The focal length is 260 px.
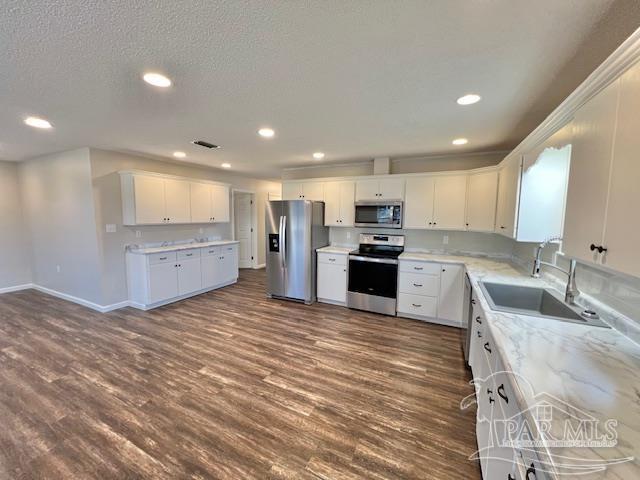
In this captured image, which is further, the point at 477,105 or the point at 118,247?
the point at 118,247

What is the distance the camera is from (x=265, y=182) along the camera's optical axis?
7.57 metres

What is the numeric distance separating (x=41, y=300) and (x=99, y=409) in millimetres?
4058

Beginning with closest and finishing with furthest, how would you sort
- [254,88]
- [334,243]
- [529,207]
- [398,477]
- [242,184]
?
[398,477]
[254,88]
[529,207]
[334,243]
[242,184]

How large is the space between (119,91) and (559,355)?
3271 mm

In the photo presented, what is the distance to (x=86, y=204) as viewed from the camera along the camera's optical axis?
4000 millimetres

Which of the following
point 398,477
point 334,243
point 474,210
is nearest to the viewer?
point 398,477

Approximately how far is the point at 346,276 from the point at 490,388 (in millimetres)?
2975

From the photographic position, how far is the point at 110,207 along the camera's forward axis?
411cm

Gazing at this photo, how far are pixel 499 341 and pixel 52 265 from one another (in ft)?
22.5

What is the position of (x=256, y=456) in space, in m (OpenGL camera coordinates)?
(-0.42, -1.42, -1.70)

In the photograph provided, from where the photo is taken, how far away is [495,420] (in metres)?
1.27

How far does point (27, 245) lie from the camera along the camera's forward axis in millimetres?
5230

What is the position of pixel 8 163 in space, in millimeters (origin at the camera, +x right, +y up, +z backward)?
(-5930, 1456, -4941)

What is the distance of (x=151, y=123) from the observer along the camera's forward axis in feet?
9.07

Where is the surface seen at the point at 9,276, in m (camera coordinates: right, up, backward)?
(-6.04, -0.71, -5.05)

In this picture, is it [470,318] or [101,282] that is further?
[101,282]

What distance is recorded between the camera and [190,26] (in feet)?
4.30

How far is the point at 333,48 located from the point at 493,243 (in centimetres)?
371

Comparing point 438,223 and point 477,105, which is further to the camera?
point 438,223

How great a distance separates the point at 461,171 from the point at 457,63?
2.49 meters

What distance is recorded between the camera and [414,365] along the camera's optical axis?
8.95 ft

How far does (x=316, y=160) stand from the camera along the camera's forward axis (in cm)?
464
